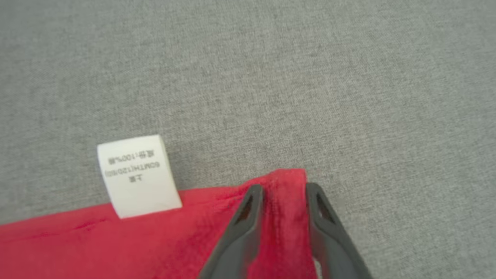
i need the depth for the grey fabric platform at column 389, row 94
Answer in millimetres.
The camera is 136 mm from the grey fabric platform at column 389, row 94.
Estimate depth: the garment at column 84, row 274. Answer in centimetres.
I'd estimate 9.6 cm.
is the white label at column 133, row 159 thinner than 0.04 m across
yes
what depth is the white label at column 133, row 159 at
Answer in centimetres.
8.9 cm from the camera.
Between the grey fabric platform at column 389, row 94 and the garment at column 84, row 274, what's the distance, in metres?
Roughly 0.176 m.
